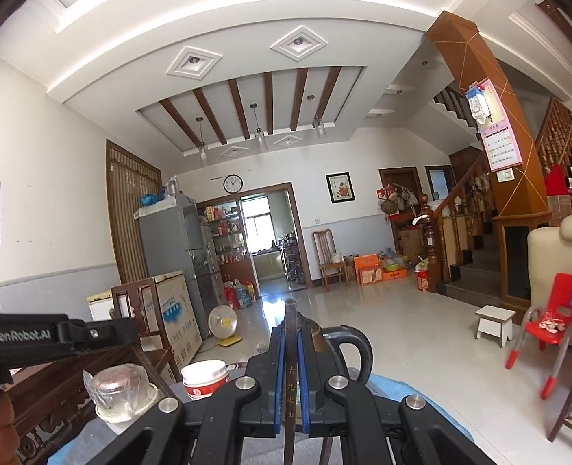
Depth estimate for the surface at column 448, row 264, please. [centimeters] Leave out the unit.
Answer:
260.7
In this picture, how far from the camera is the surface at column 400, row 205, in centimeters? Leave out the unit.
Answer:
484.8
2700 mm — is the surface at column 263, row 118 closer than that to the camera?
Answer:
no
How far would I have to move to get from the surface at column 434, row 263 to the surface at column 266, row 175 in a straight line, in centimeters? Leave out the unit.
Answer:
332.2
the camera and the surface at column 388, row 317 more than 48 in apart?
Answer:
yes
